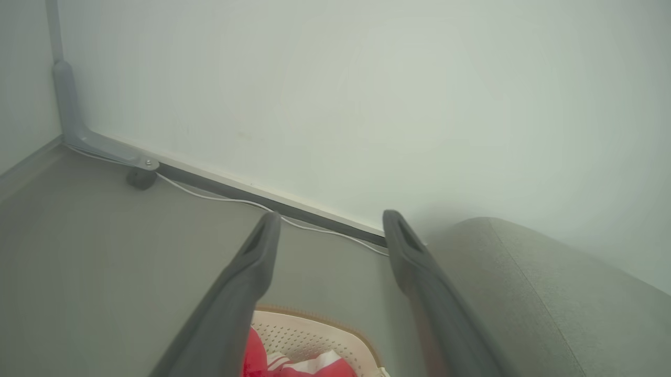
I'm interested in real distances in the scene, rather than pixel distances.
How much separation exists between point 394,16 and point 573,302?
0.63m

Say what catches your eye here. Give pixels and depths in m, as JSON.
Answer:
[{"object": "seat", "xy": [551, 298], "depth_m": 0.459}, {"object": "basket", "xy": [310, 335], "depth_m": 0.464}]

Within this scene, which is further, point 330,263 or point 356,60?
point 330,263

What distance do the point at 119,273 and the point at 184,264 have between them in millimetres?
118

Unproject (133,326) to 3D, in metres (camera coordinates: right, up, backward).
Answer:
(-0.368, -0.232, -0.441)

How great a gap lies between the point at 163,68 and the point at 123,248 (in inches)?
15.62

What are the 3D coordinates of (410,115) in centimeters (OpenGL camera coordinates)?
(17.3, 19.8, -60.9)

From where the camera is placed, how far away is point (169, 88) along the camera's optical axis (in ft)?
1.84

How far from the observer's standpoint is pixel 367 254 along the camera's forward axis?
2.835 ft

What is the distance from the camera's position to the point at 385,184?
75.0 cm

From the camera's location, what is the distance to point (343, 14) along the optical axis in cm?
47.6

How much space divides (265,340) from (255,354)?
0.08 m

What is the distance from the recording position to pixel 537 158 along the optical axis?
0.69 m

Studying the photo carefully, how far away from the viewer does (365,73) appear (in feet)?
1.79

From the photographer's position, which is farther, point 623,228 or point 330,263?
point 623,228

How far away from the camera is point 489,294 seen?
0.52m

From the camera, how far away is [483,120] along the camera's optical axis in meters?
0.62

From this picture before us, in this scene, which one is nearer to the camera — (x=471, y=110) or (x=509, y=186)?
(x=471, y=110)
